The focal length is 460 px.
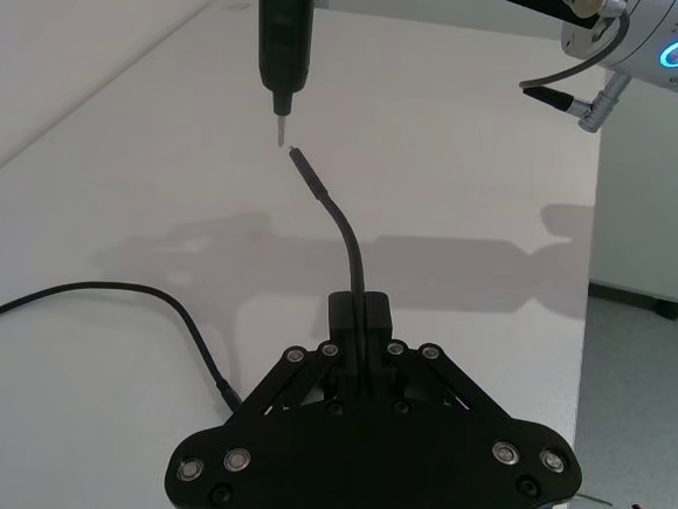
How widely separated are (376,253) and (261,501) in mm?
261

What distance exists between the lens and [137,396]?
0.277 m

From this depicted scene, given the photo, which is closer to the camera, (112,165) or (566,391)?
(566,391)

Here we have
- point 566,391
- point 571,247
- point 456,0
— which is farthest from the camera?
point 456,0

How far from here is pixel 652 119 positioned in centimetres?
86.1

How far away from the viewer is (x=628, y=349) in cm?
108.0

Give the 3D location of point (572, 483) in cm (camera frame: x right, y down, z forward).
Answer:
(5.2, 5.1, 10.0)

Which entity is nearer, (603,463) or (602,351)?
(603,463)

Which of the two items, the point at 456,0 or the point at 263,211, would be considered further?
the point at 456,0

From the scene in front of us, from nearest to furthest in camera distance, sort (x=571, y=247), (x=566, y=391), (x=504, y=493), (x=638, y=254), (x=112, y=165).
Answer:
(x=504, y=493)
(x=566, y=391)
(x=571, y=247)
(x=112, y=165)
(x=638, y=254)

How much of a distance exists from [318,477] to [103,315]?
0.264 m

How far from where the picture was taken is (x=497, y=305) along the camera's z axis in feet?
1.034

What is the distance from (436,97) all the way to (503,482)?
480 mm

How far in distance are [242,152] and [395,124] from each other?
0.159 metres

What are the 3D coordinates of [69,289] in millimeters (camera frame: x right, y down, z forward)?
(-191, 25, 325)

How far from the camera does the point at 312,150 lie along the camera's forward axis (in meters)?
0.449

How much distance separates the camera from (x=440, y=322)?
306mm

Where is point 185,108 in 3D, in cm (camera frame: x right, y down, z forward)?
(-17.3, -16.4, 51.8)

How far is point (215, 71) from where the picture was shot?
58.7 centimetres

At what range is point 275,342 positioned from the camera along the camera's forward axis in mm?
303

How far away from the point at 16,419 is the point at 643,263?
120.0 centimetres

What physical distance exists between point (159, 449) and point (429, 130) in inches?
14.62

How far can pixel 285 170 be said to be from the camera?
1.425 feet
